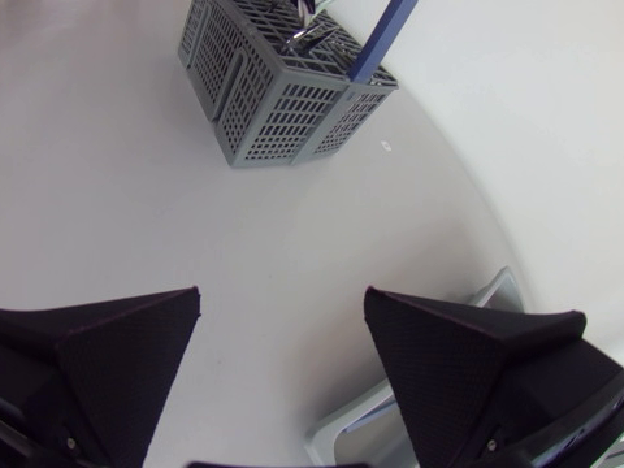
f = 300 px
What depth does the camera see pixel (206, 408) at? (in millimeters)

Close to 166 millimeters.

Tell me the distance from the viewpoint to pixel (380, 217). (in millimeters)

Roughly 342 millimeters.

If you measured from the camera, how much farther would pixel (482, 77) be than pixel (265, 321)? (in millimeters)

Estimated 277 millimeters.

